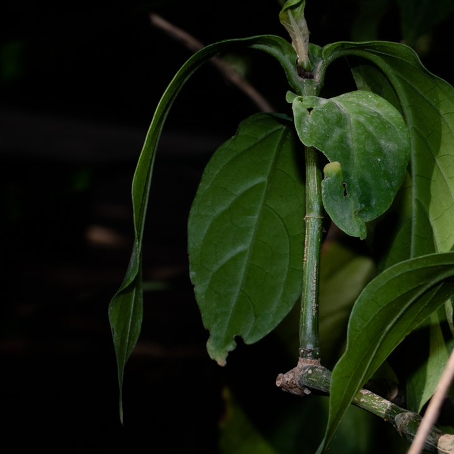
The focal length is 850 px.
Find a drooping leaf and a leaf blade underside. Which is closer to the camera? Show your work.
Drooping leaf: at (144, 175), depth ≈ 23.5 cm
Leaf blade underside: at (249, 233), depth ≈ 28.4 cm
Compare the depths: 23.5 < 28.4
Closer to the camera: drooping leaf
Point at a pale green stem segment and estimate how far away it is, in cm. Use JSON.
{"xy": [311, 260], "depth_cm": 24.3}
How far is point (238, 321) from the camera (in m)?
0.284
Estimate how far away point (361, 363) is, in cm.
21.8
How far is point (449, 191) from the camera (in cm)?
25.6
